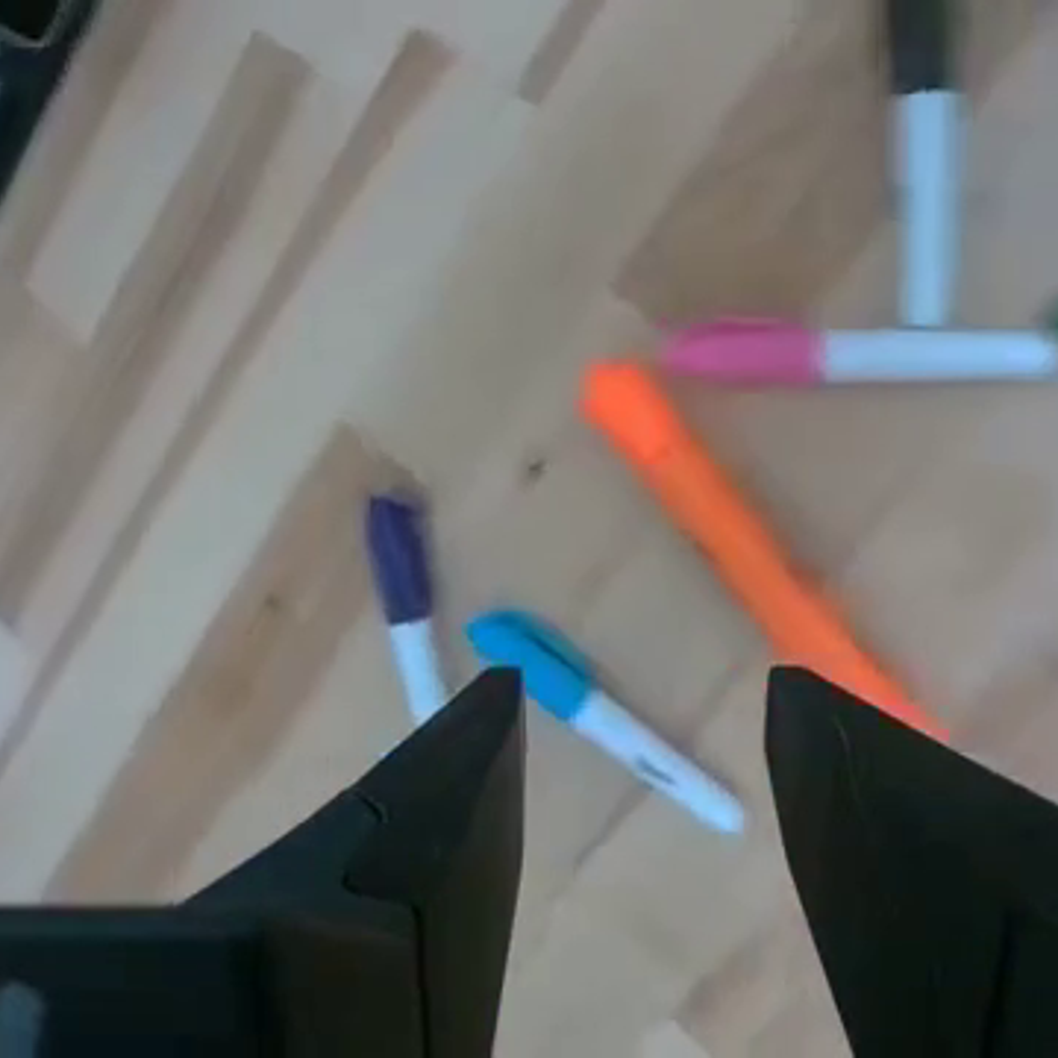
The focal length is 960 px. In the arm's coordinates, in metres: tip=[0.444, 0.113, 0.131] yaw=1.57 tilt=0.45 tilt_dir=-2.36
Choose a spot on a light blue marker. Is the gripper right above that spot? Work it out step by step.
Light blue marker: at (595, 706)
Going straight down, the gripper lands at: (766, 589)
Error right in the picture ≈ -0.045 m
Error up in the picture ≈ -0.033 m
Picture right, in the arm's axes = (cos(yaw), sin(yaw)) = (cos(1.57), sin(1.57)) = (0.001, 1.000)
Picture up, in the arm's axes = (-sin(yaw), cos(yaw)) = (-1.000, 0.001)
Move = error right * picture right + error up * picture up = -0.045 * (0.001, 1.000) + (-0.033) * (-1.000, 0.001) = (0.033, -0.045) m
Target = tip + move = (0.444, 0.113) + (0.033, -0.045) = (0.477, 0.068) m
Distance to move = sqrt(0.033^2 + (-0.045)^2) = 0.056 m
Lined up (within 0.02 m)? 0.056 >= 0.02, so no
